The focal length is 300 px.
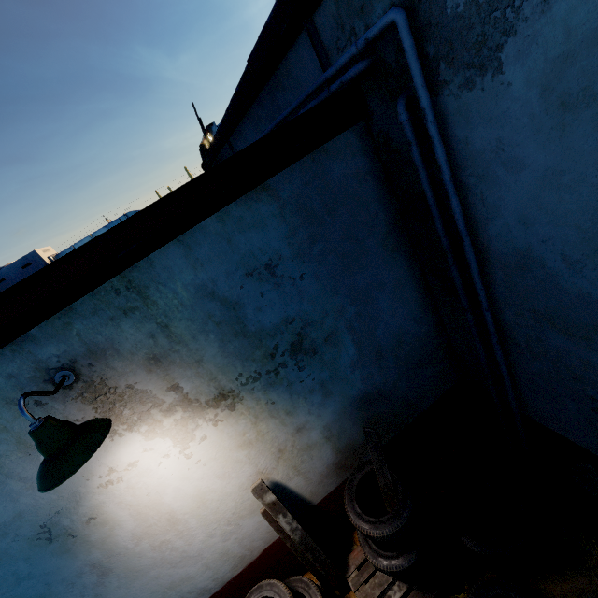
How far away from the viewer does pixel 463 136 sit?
72.5 inches

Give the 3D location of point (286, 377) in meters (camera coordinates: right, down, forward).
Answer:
(-0.12, 0.73, 2.80)

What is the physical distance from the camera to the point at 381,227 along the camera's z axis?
9.08ft

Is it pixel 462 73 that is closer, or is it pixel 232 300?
pixel 462 73

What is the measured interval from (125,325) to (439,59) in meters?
2.62

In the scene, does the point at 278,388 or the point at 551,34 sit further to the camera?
the point at 278,388

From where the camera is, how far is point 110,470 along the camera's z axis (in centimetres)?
242

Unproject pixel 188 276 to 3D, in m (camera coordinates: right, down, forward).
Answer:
(-0.84, -0.17, 2.26)

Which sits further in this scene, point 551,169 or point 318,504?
point 318,504

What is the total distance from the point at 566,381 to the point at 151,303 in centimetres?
326

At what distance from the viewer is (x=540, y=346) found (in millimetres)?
2357

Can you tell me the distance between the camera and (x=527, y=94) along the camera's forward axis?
144 centimetres

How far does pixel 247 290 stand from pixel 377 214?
1355 millimetres

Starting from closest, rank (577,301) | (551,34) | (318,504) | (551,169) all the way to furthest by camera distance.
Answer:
1. (551,34)
2. (551,169)
3. (577,301)
4. (318,504)

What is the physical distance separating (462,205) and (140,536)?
3860mm

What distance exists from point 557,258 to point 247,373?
93.3 inches

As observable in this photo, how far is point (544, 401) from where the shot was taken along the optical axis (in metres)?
2.73

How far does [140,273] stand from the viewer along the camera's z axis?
2139mm

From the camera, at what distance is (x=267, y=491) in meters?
2.94

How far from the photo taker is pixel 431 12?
1577mm

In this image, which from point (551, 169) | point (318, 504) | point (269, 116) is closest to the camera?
point (551, 169)

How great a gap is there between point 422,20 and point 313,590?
4.48 metres

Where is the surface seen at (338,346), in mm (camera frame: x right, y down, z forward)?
(390, 463, 2934)
